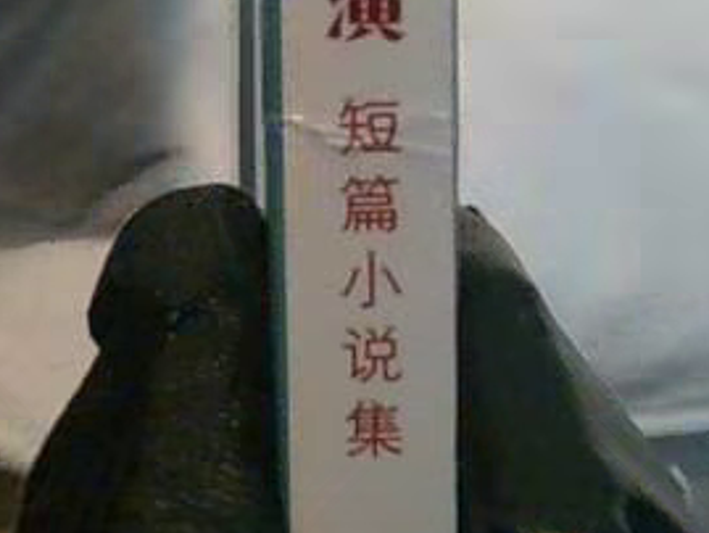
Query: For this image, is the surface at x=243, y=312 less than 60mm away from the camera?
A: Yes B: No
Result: B
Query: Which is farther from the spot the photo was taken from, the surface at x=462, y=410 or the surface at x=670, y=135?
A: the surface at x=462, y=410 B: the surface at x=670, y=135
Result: B
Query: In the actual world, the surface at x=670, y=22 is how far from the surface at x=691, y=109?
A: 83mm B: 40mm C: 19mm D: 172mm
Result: B
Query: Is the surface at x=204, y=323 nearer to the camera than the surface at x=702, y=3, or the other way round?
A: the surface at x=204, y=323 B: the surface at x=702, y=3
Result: A
